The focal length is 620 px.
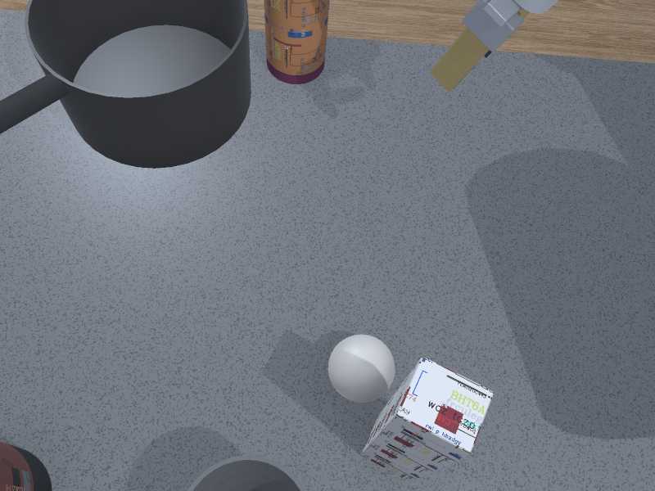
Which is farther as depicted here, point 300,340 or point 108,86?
point 108,86

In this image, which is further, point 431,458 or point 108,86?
point 108,86

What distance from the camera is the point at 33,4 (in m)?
0.566

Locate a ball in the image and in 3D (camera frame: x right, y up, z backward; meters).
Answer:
(361, 368), at (0.027, -0.099, -0.494)

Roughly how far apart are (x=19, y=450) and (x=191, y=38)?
18.10 inches

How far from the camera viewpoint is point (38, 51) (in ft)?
1.850

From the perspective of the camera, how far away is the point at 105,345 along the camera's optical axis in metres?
0.546

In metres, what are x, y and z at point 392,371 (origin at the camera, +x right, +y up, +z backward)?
(0.054, -0.104, -0.509)

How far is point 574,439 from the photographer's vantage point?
535mm

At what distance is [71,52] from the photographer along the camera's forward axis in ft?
2.129

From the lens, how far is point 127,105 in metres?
0.533

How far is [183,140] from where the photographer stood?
59.5cm

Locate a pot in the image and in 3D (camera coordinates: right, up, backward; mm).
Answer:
[140, 65], at (-206, 199, -678)

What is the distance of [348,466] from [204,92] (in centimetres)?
34.9

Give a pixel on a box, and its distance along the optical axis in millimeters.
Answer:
(427, 421), 349 millimeters

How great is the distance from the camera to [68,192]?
609 millimetres

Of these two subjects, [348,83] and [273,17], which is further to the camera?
[348,83]

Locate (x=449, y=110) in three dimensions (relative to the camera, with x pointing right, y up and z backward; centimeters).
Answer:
(13.5, 14.9, -68.2)

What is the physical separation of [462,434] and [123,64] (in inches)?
21.30

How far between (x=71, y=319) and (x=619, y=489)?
1.633ft
